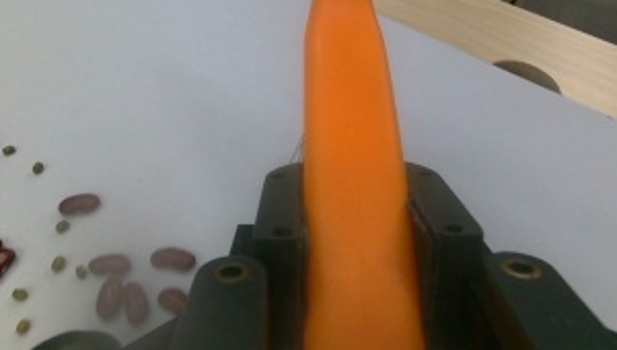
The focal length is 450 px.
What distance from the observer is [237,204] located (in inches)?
7.66

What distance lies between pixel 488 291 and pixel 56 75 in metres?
0.241

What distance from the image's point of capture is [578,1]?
144.0 cm

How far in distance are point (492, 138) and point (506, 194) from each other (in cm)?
3.4

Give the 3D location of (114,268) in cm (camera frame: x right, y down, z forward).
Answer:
(-7.6, 3.7, 17.4)

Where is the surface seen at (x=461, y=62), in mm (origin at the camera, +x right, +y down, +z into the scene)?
(90, -66, 261)

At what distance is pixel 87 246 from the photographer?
179 millimetres

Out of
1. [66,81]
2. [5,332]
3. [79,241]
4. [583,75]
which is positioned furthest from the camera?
[583,75]

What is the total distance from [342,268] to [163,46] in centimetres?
21.4

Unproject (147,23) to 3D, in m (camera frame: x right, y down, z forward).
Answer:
(-0.095, -0.089, 0.262)

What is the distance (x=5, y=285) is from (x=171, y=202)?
68mm

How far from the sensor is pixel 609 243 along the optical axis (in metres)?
0.196

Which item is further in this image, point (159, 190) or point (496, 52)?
point (496, 52)

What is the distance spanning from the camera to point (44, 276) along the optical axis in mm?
171

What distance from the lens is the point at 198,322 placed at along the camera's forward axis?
0.060 meters

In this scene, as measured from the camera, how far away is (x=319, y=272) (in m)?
0.079

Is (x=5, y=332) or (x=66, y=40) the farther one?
(x=66, y=40)

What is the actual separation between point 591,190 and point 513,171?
0.122 feet

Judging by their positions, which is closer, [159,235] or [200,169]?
[159,235]

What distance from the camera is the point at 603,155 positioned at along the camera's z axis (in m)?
0.225

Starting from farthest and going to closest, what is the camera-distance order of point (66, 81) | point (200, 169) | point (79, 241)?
1. point (66, 81)
2. point (200, 169)
3. point (79, 241)

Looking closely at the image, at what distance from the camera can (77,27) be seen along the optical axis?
25.6 centimetres

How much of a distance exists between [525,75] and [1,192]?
297 mm
